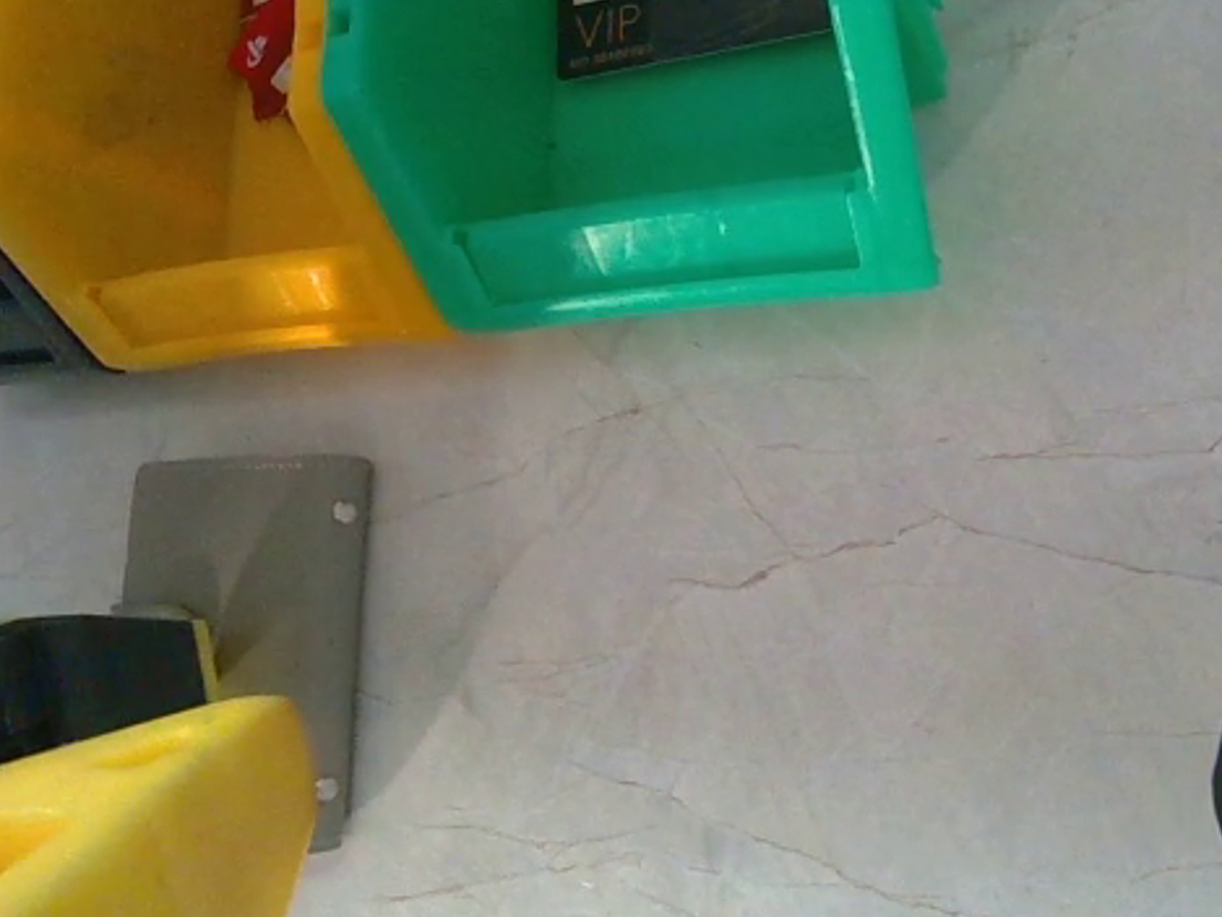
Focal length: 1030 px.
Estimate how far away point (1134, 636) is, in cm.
21.4
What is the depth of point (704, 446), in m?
0.26
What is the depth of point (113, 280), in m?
0.28
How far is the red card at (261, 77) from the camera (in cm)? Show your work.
Actual span ~ 3.5 cm
Opposite edges: (261, 11), (261, 118)
Apparent span = 118 - 11 = 107 px
Depth = focal length * actual span / apparent span = 1030 * 3.5 / 107 = 33.7 cm
